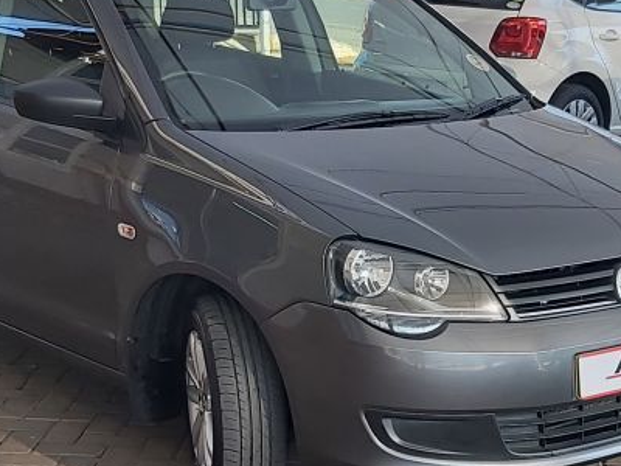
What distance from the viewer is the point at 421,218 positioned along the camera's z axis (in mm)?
4287

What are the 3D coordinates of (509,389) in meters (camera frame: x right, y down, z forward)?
(0.53, 0.41, 4.10)

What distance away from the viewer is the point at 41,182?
513 cm

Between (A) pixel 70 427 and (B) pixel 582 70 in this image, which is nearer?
(A) pixel 70 427

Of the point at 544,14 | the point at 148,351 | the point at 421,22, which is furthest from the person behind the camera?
the point at 544,14

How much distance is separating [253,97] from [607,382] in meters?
1.52

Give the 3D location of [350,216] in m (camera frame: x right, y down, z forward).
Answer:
(0.11, -0.04, 4.25)

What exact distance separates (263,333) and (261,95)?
1044 mm

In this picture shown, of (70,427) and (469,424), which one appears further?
(70,427)

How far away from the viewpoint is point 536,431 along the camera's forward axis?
4200 mm

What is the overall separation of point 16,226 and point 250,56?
37.8 inches

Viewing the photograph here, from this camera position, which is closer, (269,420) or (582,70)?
(269,420)

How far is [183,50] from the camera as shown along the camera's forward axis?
508 centimetres

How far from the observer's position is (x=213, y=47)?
16.8ft

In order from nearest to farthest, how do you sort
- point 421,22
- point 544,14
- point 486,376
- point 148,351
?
point 486,376
point 148,351
point 421,22
point 544,14

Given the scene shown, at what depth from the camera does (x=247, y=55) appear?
5.19 m

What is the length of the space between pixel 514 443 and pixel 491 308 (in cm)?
38

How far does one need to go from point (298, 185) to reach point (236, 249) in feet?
0.82

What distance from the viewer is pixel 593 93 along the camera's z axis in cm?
1054

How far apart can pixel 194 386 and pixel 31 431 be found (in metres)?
1.03

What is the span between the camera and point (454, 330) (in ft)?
13.4

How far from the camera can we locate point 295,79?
519cm

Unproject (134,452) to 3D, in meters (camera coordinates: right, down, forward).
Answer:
(-0.58, 0.72, 5.18)
